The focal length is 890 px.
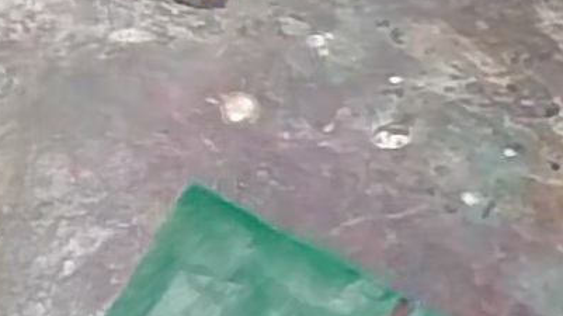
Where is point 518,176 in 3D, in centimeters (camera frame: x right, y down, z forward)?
(8.0, 0.6, 30.9)

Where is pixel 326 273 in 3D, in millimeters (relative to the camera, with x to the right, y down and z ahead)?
(9, 23, 178)

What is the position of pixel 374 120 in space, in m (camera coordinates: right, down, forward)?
(0.033, -0.013, 0.316)

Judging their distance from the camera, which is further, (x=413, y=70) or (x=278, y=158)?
(x=413, y=70)

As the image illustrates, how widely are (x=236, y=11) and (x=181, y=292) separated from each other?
18.5 cm

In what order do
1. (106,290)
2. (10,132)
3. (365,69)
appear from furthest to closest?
(365,69)
(10,132)
(106,290)

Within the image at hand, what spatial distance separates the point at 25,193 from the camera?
11.05 inches

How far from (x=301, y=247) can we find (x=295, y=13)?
7.15 inches

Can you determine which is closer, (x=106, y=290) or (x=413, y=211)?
(x=106, y=290)

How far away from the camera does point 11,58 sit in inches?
12.36

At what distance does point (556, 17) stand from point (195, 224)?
23.2 centimetres

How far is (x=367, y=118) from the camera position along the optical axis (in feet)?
1.037

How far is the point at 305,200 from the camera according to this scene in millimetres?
292

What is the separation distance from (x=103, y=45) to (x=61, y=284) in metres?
0.100

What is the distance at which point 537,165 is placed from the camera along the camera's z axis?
313 millimetres

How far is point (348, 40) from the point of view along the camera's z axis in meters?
0.340

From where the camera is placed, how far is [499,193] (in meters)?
0.303

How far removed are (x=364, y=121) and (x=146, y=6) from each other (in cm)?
9.5

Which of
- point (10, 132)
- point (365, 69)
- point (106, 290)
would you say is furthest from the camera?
point (365, 69)

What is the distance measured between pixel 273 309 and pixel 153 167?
0.413 feet

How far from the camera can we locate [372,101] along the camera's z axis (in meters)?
0.321

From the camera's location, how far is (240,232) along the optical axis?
7.10 inches

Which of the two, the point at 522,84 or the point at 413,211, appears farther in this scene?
the point at 522,84
